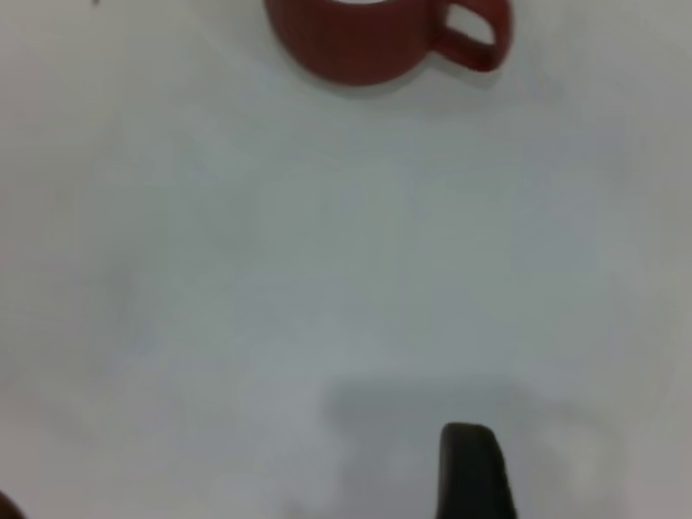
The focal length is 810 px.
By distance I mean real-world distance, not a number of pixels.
Input: How far are the spot at (345, 295) and the spot at (229, 289) from each other?
Output: approximately 59mm
Input: depth from camera for the spot at (577, 483)
Output: approximately 405mm
Input: Estimate the camera's range to the spot at (345, 295).
Output: approximately 415mm
Input: what depth is the spot at (183, 429) at
Output: approximately 397mm
Input: Tell me the distance from the viewpoint to the spot at (433, 421).
Output: approximately 406mm
Input: Estimate the true distance between the spot at (166, 150) and the spot at (433, 421).
Output: approximately 195mm
